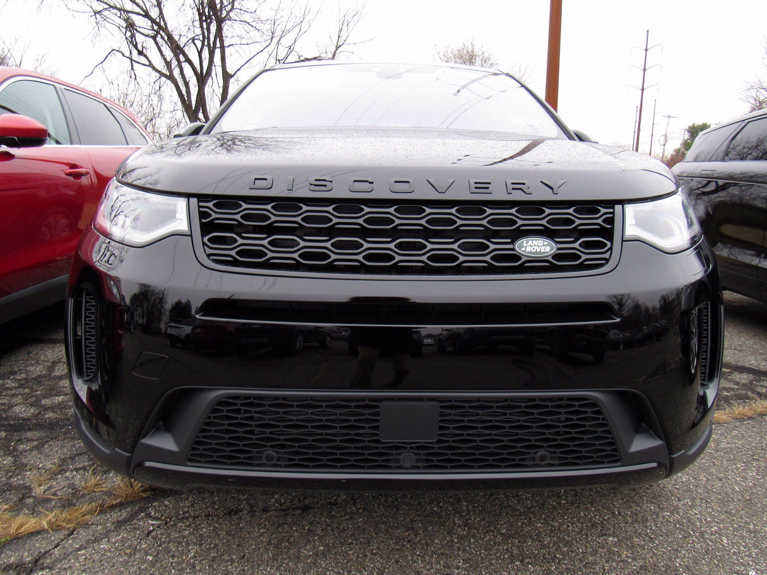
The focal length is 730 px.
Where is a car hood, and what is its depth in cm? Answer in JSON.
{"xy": [394, 166], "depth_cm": 215.3}
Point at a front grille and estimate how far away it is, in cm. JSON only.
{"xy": [365, 447], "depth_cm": 211.2}
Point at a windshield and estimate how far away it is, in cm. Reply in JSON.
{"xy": [387, 100], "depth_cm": 334.6}
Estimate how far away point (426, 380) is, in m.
2.036
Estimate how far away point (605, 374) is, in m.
2.058
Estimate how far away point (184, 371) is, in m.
2.032
